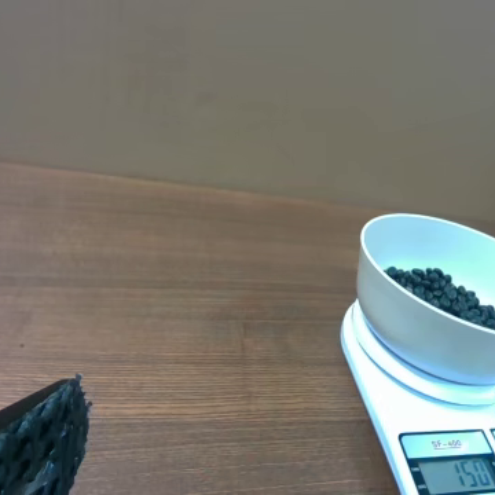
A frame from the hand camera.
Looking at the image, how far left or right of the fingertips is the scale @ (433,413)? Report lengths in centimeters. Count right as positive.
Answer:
8.9
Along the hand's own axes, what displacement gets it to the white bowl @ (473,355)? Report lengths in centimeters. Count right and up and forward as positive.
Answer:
10.5, -11.0, 15.1
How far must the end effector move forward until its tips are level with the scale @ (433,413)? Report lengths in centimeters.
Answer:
15.7
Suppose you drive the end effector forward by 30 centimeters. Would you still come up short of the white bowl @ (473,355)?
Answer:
No
